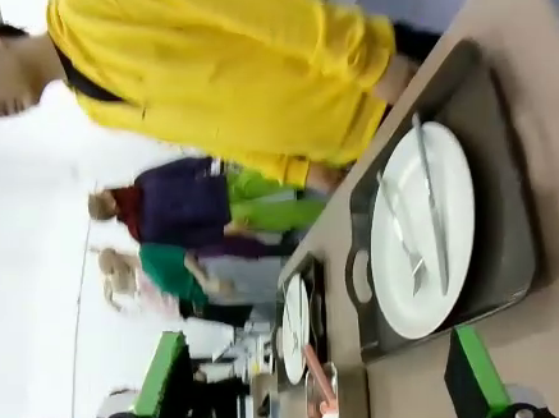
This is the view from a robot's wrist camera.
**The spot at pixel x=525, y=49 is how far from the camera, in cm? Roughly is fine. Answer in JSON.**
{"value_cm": 39}

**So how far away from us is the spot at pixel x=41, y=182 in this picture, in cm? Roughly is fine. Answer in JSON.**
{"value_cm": 480}

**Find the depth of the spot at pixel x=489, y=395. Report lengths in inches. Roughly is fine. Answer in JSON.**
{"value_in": 4}

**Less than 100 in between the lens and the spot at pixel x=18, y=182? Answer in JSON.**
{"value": false}

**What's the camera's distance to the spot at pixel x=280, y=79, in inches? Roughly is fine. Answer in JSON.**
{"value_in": 31}

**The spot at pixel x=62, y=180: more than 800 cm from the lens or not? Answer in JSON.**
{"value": false}

